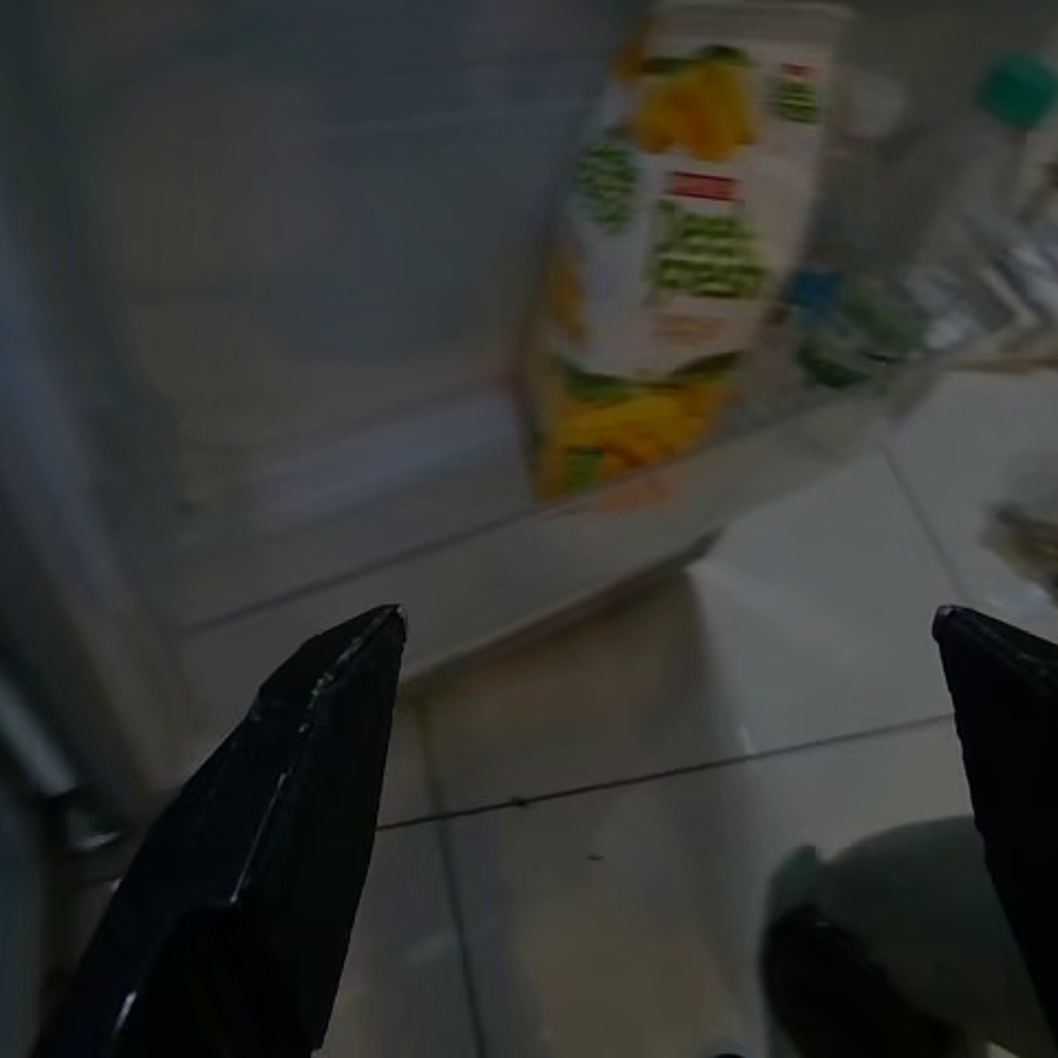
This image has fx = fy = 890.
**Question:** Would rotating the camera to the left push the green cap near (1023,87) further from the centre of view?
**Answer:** yes

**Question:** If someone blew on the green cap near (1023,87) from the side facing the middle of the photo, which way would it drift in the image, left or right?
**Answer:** right

